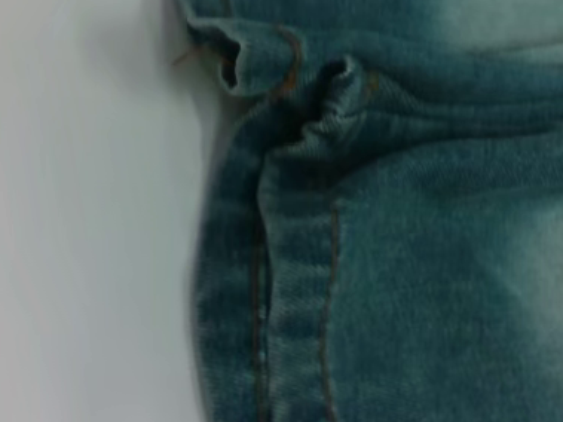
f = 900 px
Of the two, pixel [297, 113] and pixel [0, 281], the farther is pixel [297, 113].
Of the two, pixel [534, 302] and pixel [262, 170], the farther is pixel [534, 302].
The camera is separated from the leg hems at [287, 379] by 20 centimeters.
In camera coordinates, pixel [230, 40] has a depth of 20 centimeters.
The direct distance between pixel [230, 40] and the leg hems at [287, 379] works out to 8 centimeters.
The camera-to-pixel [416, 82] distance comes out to 23 centimeters.
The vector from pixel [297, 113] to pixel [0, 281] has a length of 8 centimeters.
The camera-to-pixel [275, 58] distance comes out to 20 centimeters.
